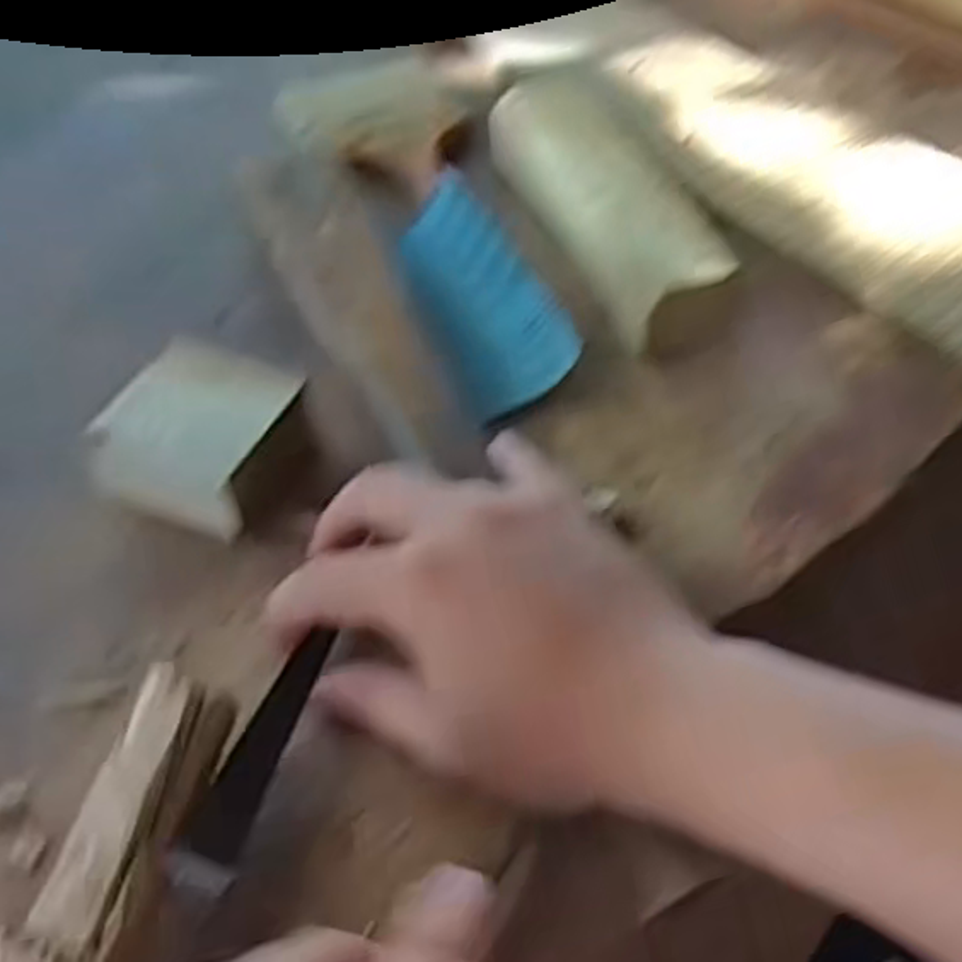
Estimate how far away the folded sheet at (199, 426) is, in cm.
42.1
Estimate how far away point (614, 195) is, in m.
0.513
